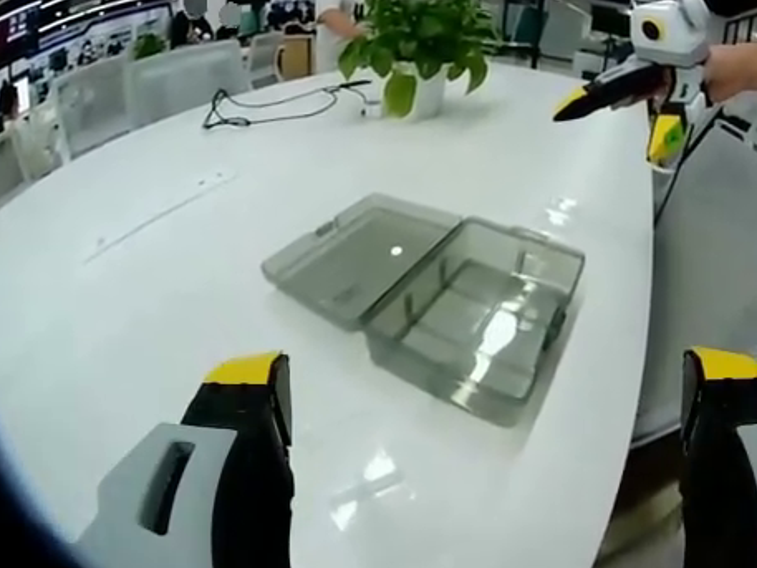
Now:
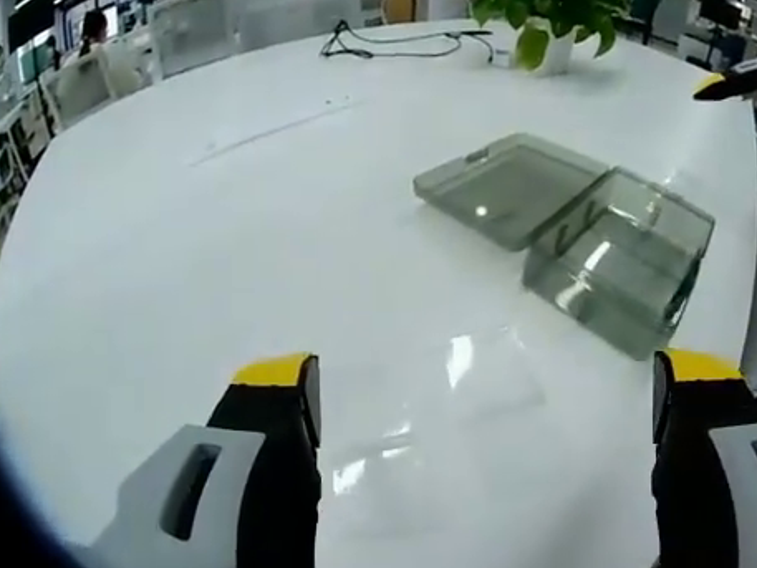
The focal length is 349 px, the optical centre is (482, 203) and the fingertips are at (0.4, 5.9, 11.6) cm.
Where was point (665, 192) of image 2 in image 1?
[527, 235]
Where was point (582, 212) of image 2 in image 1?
[433, 274]
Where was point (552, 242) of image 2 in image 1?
[398, 314]
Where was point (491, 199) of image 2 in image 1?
[338, 274]
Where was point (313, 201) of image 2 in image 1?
[183, 293]
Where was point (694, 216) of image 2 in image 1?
[562, 254]
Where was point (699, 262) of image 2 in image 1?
[566, 307]
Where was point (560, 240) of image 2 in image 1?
[410, 310]
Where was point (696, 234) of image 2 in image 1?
[565, 274]
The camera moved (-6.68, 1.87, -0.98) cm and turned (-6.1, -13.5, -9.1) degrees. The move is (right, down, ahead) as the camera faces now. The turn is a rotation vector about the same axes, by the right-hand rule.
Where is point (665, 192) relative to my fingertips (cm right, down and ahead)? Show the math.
In image 1: (527, 235)
Lens distortion: too large to triangulate
Estimated depth ~ 30.2 cm
Right of the camera ~ 17.5 cm
Down from the camera ~ -1.1 cm
Offset = (right, down, depth) - fingertips = (17.5, -1.1, 30.2) - (0.4, 5.9, 11.6) = (17.1, -7.0, 18.6) cm
If I closed now, would that point be between the fingertips? no
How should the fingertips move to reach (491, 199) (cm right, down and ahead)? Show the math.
In image 1: (338, 274)
Lens distortion: too large to triangulate
Estimated depth ~ 29.0 cm
Right of the camera = (x - centre x) * depth / focal length = (491 - 482) * 29.0 / 349 = 0.7 cm
Down from the camera = (y - centre y) * depth / focal length = (199 - 203) * 29.0 / 349 = -0.3 cm
Offset = (right, down, depth) - fingertips = (0.7, -0.3, 29.0) - (0.4, 5.9, 11.6) = (0.3, -6.2, 17.4) cm
If I closed now, would that point be between the fingertips? no
